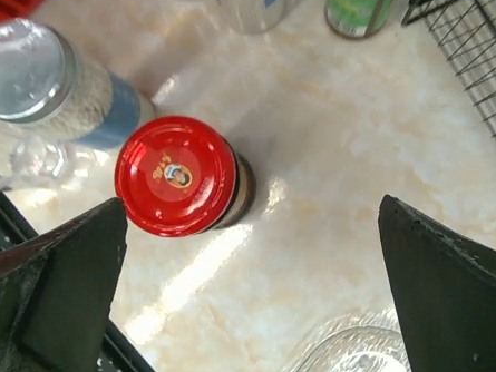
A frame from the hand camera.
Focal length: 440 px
Question: If a gradient fades the image to black at its bottom edge, which of the red-lidded jar at 182,182 or the silver-lidded jar at 31,81 would be dimmed more?
1: the silver-lidded jar 2: the red-lidded jar
Answer: 2: the red-lidded jar

Question: If a laser pointer's dot moved from the red-lidded jar at 182,182 to the silver-lidded jar at 31,81 on a screen displaying this picture, would it travel right or left?
1: left 2: right
Answer: 1: left

Question: If you flipped this picture across its vertical axis, on which side of the red-lidded jar at 182,182 would the silver-lidded jar at 31,81 be: right or left?
1: right 2: left
Answer: 1: right

